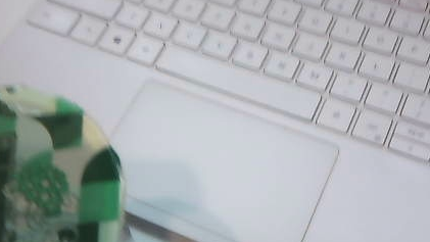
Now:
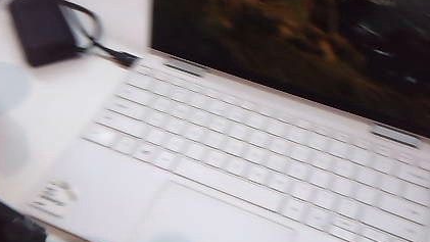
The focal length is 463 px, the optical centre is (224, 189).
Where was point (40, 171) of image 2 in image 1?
out of view
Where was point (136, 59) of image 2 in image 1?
out of view
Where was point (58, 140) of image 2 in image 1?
out of view
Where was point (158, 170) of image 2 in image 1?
[135, 64]
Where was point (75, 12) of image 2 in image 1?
out of view
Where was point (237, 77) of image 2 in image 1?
out of view
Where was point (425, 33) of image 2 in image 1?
out of view
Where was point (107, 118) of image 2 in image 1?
out of view
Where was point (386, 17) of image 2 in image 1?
out of view
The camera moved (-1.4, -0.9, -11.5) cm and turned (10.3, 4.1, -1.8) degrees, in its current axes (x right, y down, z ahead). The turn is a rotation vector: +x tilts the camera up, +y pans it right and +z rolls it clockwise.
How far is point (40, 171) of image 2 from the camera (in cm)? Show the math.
Match in image 1: out of view, so can't triangulate
Depth ≈ 39.0 cm
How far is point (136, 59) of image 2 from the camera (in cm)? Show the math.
Match in image 1: out of view, so can't triangulate
Depth ≈ 46.1 cm
